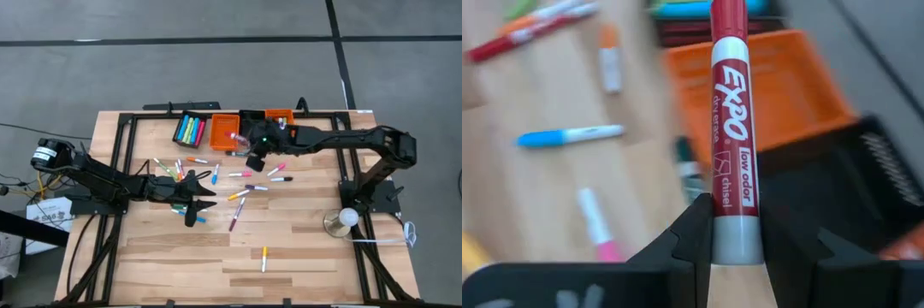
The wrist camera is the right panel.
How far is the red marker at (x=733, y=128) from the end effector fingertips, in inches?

The red marker at (x=733, y=128) lies roughly 1 inch from the fingertips.

